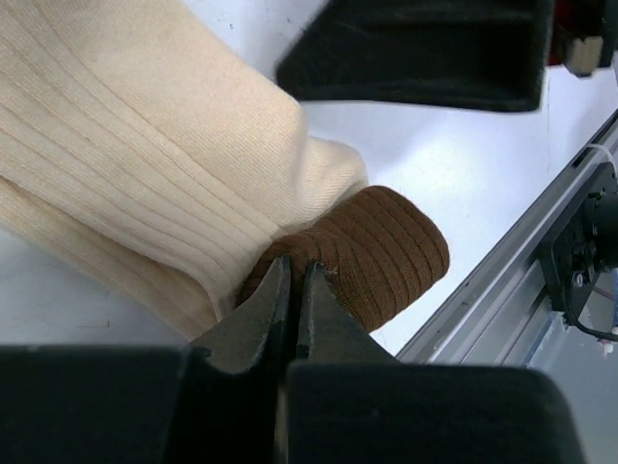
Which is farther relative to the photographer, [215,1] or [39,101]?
[215,1]

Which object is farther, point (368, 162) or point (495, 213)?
point (495, 213)

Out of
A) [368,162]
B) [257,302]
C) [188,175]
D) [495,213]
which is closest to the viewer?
[257,302]

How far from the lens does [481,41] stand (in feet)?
0.40

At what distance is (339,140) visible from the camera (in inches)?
7.71

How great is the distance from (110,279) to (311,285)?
0.06m

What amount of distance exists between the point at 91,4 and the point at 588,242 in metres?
0.38

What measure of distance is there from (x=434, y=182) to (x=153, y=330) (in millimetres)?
167

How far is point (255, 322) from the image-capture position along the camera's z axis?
93 millimetres

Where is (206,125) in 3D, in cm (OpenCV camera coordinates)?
(-3.1, -3.2, 13.6)

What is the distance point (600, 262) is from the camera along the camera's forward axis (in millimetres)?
362

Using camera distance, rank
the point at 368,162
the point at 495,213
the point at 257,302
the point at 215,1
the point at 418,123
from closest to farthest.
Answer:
the point at 257,302 → the point at 215,1 → the point at 368,162 → the point at 418,123 → the point at 495,213

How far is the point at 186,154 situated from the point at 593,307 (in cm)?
38.9

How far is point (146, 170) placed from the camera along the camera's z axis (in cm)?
12.8

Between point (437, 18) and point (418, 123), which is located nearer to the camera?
point (437, 18)

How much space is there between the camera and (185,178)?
0.14m

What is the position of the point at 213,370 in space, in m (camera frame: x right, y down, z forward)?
(-0.009, 0.013, 0.042)

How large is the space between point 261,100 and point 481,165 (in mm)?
182

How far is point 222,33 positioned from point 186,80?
1.43 inches

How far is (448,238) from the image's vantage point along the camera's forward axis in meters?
0.25

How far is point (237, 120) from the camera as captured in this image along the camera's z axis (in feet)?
0.47

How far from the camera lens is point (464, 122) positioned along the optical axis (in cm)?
26.9

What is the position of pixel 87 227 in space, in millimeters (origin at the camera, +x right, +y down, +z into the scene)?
(-59, -1, 121)
